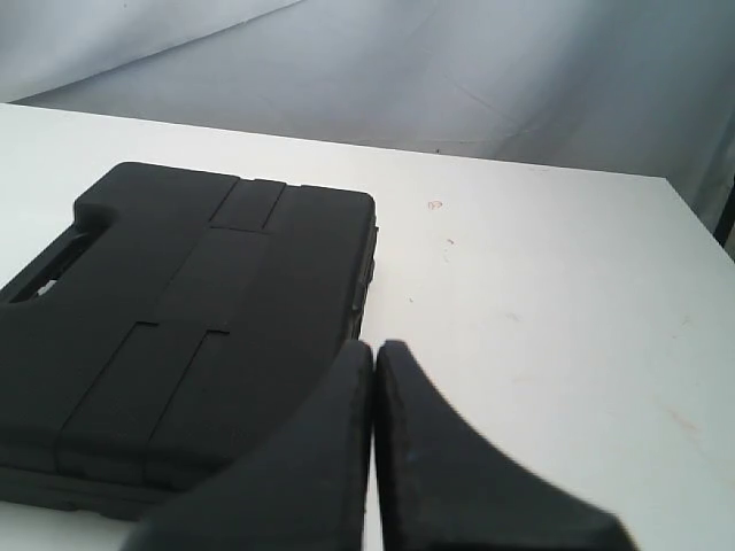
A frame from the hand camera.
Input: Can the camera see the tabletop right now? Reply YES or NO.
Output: YES
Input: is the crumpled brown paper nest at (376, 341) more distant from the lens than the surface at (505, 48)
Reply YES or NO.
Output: I don't see any crumpled brown paper nest in this image.
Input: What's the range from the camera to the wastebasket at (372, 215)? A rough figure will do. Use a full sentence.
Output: No wastebasket in view, so I can't say.
